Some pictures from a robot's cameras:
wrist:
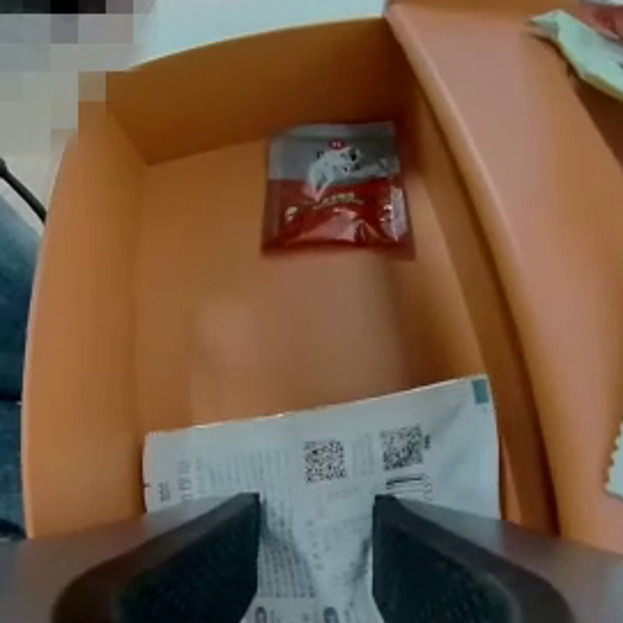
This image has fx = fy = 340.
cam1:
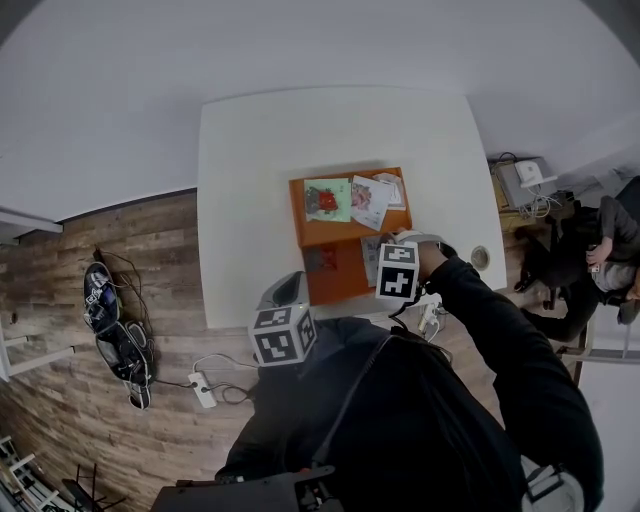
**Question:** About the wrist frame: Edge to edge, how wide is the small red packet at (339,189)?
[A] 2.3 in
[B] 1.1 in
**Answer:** A

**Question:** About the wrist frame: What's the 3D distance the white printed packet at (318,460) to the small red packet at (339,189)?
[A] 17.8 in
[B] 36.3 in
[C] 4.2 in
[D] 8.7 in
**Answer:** C

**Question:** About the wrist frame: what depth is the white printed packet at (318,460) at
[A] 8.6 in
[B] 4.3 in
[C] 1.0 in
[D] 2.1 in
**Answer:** B

